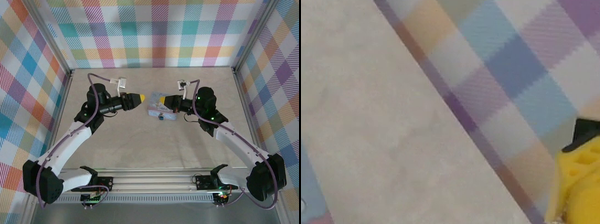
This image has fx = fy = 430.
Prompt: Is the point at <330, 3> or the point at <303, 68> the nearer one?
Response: point at <303, 68>

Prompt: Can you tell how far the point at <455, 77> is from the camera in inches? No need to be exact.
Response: 34

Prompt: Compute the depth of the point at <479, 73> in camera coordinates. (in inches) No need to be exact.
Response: 32

